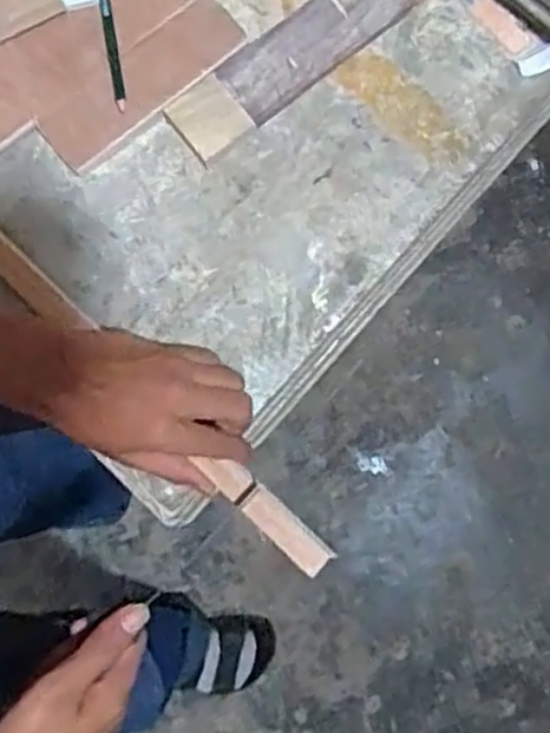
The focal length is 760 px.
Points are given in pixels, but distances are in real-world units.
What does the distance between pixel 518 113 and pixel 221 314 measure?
26.6 centimetres

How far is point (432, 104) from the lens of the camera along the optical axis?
53.3 centimetres

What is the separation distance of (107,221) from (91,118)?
0.07 meters

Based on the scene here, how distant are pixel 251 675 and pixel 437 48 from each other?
1051mm

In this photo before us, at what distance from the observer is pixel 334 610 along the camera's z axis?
4.283ft

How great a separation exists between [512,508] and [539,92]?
90.6cm

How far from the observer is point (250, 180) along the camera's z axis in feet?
1.76

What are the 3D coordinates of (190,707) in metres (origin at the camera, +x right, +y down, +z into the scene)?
(-0.124, 0.505, 1.316)

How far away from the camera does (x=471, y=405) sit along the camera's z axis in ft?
4.33

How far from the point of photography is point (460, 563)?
130.3 cm

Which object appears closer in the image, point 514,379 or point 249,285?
point 249,285

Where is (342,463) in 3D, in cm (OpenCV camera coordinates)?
(11.5, 14.9, 131.1)

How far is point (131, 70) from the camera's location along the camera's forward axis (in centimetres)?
52.1

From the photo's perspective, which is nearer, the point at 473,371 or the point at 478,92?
the point at 478,92

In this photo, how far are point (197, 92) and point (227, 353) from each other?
0.615 feet

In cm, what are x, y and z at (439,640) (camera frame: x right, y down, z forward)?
(26.4, 41.7, 130.1)

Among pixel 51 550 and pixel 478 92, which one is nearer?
pixel 478 92

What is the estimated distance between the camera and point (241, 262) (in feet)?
1.76

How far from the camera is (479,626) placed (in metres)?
1.29

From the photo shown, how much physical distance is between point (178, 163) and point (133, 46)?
3.56 inches

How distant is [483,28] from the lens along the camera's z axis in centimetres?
53.1
